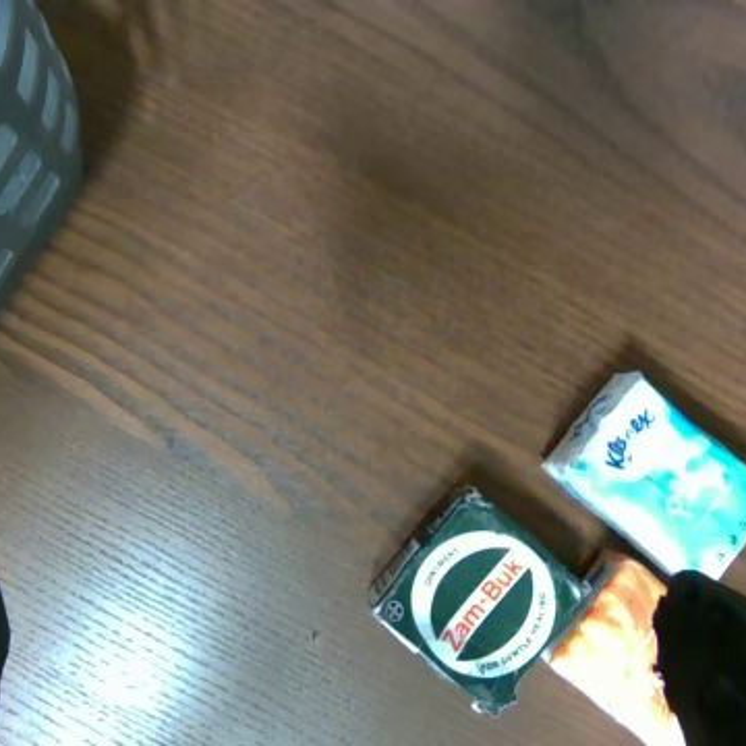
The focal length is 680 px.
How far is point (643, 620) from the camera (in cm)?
25.8
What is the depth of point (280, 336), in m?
0.29
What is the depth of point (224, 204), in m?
0.29
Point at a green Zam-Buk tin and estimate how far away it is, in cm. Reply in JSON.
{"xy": [475, 593], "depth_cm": 26.1}
